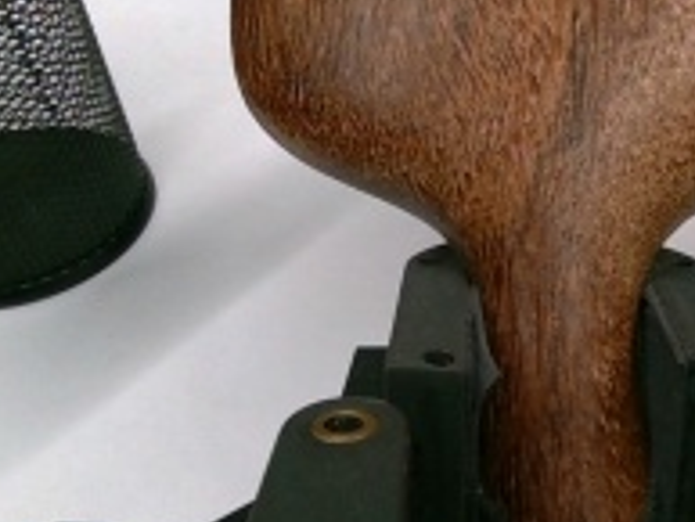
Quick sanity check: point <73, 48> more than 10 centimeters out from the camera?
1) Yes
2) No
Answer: 1) Yes
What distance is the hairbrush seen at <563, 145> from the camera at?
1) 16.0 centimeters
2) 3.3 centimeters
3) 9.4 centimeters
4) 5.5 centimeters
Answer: 3) 9.4 centimeters
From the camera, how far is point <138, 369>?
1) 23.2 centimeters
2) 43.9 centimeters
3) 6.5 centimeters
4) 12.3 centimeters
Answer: 1) 23.2 centimeters
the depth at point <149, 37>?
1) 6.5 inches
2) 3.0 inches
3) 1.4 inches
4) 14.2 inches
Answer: 4) 14.2 inches
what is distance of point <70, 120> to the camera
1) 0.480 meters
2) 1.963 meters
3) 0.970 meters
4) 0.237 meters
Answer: 4) 0.237 meters
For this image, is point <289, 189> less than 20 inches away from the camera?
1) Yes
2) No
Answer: 1) Yes
